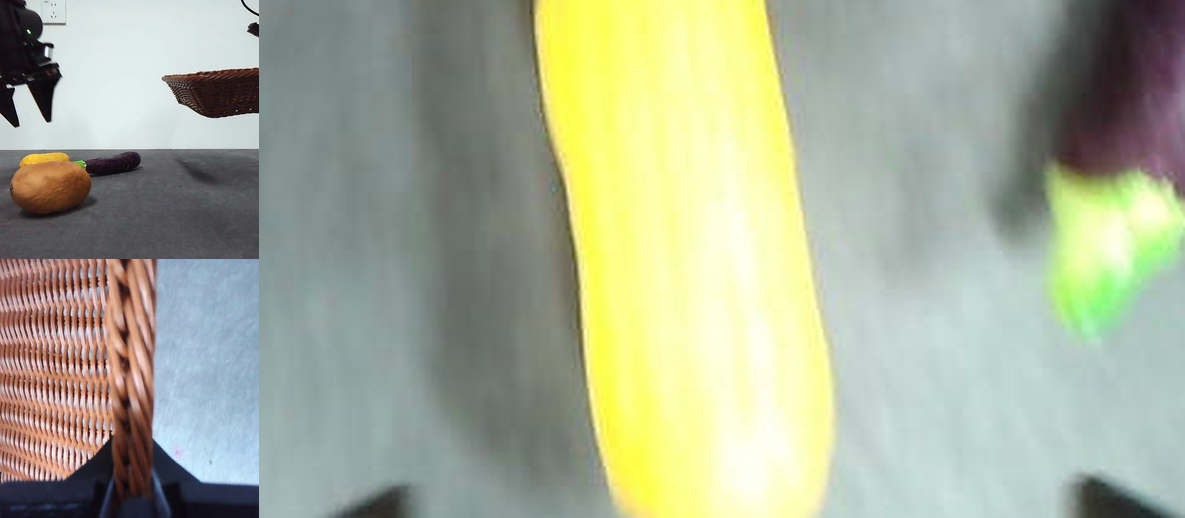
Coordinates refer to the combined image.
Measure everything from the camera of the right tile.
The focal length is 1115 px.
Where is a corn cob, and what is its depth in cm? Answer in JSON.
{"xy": [681, 328], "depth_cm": 18.5}
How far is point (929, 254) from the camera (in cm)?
24.8
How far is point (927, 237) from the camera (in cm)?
24.7
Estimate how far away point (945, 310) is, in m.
0.249
